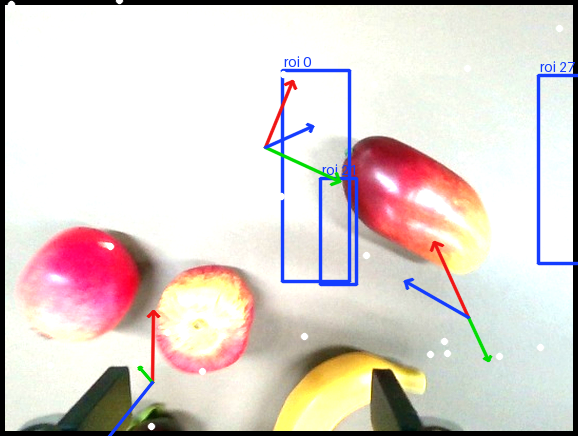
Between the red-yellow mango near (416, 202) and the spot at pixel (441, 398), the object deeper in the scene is the spot at pixel (441, 398).
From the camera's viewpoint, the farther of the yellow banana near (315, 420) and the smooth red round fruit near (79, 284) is the yellow banana.
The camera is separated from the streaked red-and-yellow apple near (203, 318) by 0.26 meters.
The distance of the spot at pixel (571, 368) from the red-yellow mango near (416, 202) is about 0.21 meters.
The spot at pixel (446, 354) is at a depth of 0.33 meters.
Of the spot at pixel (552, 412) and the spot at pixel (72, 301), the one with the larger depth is the spot at pixel (552, 412).
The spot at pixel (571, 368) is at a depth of 0.34 meters.
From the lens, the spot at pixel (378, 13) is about 0.32 meters away.
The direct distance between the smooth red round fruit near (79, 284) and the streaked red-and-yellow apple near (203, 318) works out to 0.08 meters.
